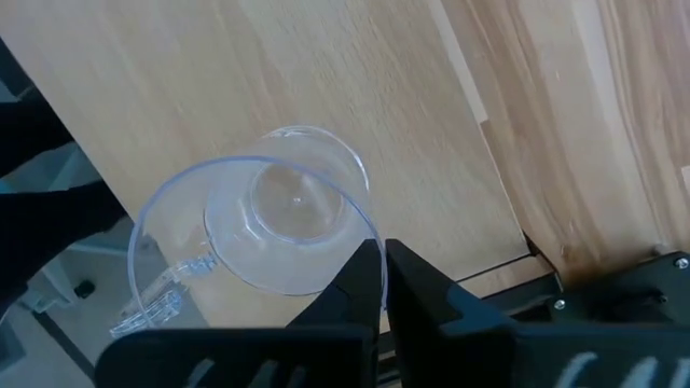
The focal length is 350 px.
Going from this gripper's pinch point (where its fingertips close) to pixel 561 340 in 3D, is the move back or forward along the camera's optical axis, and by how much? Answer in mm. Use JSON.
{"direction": "back", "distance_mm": 74}

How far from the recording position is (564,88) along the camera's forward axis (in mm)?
296

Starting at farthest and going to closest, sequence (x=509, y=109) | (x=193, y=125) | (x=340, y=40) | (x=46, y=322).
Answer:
(x=46, y=322)
(x=509, y=109)
(x=193, y=125)
(x=340, y=40)

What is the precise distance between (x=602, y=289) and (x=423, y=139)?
281mm

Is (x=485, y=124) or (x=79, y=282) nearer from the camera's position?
(x=485, y=124)

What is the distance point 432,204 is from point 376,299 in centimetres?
12.2

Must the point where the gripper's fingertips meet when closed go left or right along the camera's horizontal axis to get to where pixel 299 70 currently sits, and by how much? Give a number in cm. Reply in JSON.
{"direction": "left", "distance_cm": 3.6}

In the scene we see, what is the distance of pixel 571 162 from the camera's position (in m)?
0.32

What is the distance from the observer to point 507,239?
184 mm

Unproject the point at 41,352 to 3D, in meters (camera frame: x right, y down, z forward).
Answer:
(-1.343, 0.684, 1.502)

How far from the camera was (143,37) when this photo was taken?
0.17 metres

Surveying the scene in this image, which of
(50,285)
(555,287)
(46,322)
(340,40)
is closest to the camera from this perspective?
(340,40)

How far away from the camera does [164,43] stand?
173mm

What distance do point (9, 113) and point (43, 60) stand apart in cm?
76.3

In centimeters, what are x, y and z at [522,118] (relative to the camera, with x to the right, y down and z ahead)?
(15.0, -6.8, 30.7)

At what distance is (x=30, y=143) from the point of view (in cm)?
75.1

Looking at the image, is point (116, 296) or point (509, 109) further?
point (116, 296)

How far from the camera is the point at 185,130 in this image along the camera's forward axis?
0.18 metres

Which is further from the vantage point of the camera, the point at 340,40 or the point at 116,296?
the point at 116,296

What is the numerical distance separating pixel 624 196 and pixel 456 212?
0.24m

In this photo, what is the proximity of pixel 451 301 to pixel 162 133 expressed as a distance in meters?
0.18

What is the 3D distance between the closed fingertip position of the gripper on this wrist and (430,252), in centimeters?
9.0

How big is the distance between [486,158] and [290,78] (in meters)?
0.10

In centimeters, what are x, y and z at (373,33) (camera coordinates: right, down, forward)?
(1.0, -7.4, 16.1)

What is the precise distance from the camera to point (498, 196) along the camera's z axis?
0.583 ft

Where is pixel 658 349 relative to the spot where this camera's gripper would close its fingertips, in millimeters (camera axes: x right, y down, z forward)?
(20, -3, -74)

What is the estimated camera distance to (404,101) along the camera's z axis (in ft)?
0.55
